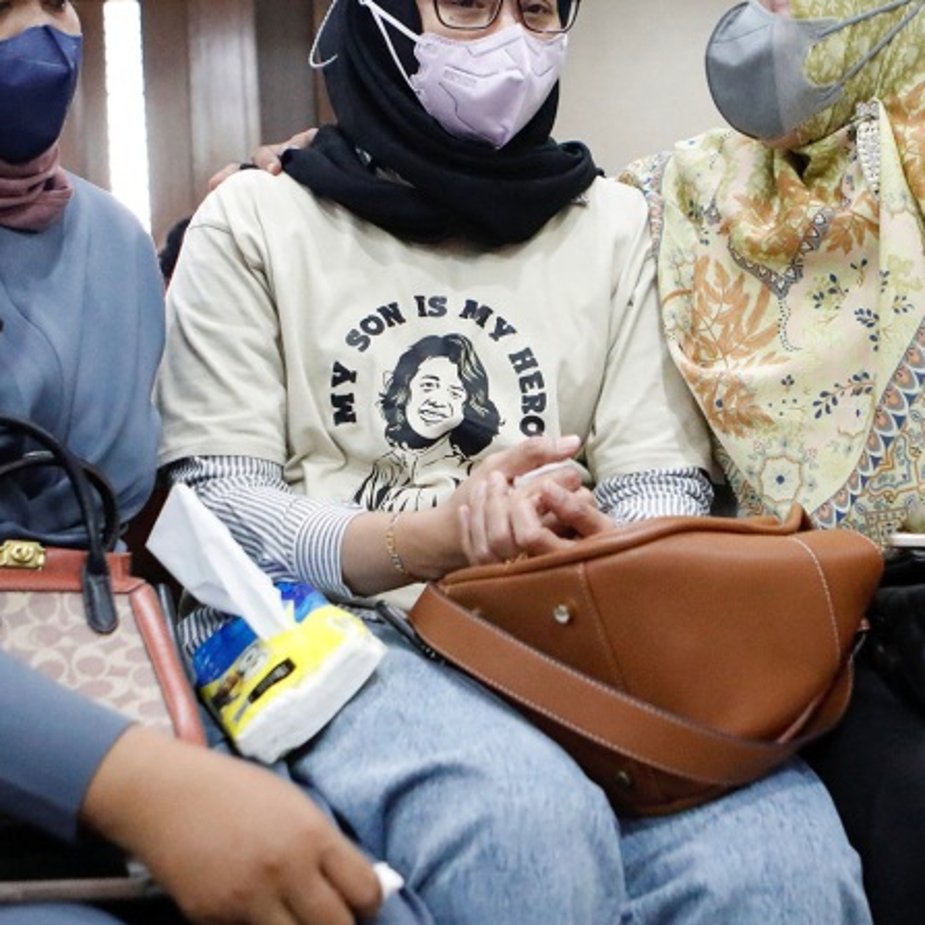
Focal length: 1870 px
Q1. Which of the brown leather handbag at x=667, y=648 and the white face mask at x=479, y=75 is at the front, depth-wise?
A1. The brown leather handbag

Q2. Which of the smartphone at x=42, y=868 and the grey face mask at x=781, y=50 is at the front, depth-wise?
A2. The smartphone

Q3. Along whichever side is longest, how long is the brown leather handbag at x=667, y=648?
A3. 27.5 cm

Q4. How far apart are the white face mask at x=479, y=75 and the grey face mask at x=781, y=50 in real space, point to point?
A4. 25.8 cm

